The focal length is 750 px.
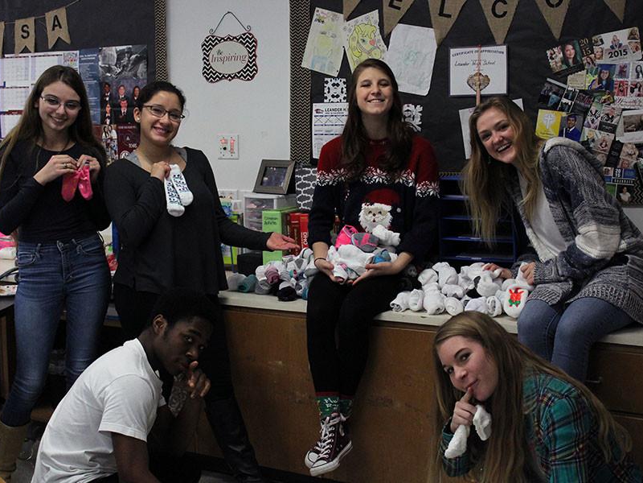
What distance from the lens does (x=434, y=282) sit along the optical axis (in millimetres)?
2434

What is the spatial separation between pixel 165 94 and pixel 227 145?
859 mm

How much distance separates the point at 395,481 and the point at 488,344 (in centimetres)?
95

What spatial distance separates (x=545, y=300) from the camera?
212cm

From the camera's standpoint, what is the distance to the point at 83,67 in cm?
354

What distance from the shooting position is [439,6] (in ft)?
9.04

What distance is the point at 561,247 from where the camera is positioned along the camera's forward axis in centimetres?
231

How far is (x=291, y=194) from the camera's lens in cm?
306

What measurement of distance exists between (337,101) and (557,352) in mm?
1394

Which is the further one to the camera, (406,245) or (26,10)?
(26,10)

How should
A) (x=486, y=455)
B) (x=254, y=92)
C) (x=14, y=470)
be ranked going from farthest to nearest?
(x=254, y=92) > (x=14, y=470) > (x=486, y=455)

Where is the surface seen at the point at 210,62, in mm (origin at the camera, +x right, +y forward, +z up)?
(-482, 3243, 774)

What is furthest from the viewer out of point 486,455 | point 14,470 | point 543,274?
point 14,470

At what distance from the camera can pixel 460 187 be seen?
8.42ft

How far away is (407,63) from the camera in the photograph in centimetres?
283

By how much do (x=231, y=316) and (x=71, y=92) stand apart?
2.99 feet

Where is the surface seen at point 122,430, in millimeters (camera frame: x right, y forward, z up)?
(-458, 1729, -434)

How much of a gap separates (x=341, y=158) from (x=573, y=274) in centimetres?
85

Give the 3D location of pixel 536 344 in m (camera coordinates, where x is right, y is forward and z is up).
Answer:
(0.61, 2.11, -0.29)

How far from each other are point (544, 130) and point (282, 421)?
1.37 metres

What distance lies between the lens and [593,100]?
8.40ft

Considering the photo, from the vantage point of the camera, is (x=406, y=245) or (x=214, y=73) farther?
(x=214, y=73)

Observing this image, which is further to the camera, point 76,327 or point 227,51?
point 227,51
